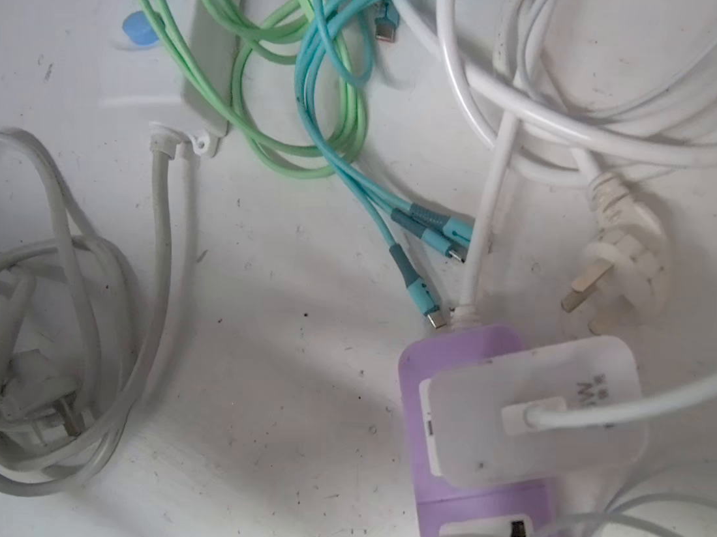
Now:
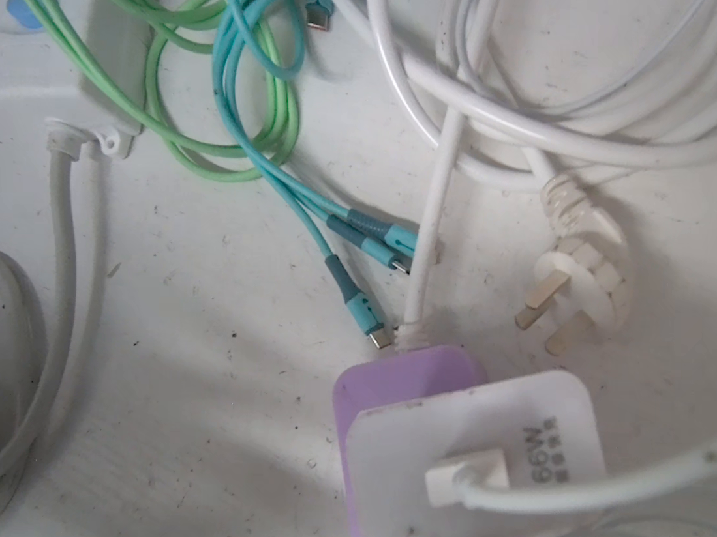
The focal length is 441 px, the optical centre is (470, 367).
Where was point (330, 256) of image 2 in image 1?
[393, 245]
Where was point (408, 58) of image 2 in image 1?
[469, 68]
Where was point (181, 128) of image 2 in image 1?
[262, 130]
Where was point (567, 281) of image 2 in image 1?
[610, 269]
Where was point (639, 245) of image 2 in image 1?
[677, 237]
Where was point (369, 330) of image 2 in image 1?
[427, 312]
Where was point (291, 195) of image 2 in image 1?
[360, 190]
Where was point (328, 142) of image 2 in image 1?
[392, 143]
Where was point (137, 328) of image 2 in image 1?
[222, 307]
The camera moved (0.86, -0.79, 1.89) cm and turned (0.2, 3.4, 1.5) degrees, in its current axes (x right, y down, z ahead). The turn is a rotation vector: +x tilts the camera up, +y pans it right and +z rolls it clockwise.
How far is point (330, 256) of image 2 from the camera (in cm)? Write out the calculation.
Same point in image 1: (393, 245)
Lens distortion: small, but non-square pixels can throw off triangulation
Depth ≈ 17.1 cm
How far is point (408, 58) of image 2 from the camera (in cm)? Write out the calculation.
Same point in image 1: (469, 68)
Lens distortion: small, but non-square pixels can throw off triangulation
Depth ≈ 15.3 cm
